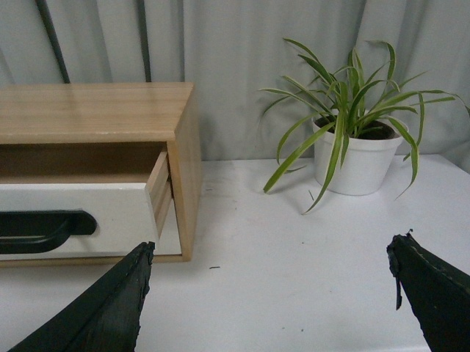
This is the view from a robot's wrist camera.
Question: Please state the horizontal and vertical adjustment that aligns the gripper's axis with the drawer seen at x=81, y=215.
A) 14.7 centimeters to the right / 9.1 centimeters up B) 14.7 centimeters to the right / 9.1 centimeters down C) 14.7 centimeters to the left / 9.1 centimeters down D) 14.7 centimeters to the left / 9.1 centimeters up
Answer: C) 14.7 centimeters to the left / 9.1 centimeters down

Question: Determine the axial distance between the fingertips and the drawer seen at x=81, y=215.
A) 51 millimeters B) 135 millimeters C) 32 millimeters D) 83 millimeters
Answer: B) 135 millimeters

